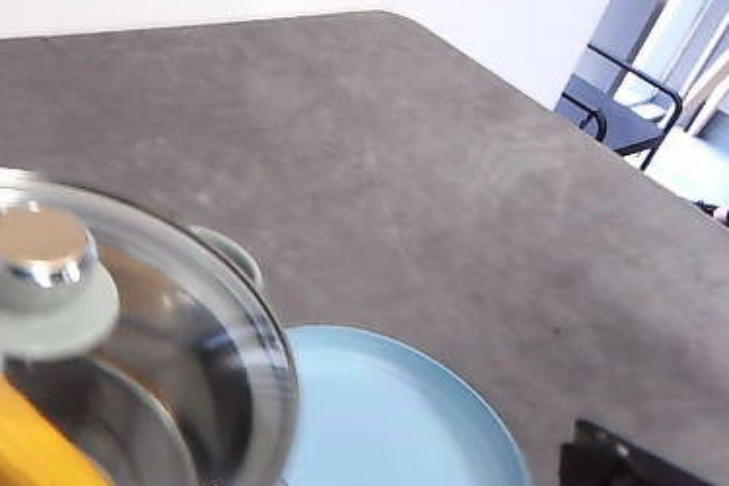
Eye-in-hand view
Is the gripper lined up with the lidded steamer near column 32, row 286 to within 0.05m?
No.
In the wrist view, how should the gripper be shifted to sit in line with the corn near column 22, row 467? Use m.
0.108 left, then 0.141 down
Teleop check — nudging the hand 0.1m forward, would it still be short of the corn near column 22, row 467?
Yes.
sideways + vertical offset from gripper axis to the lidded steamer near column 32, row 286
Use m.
0.087 left, then 0.045 down
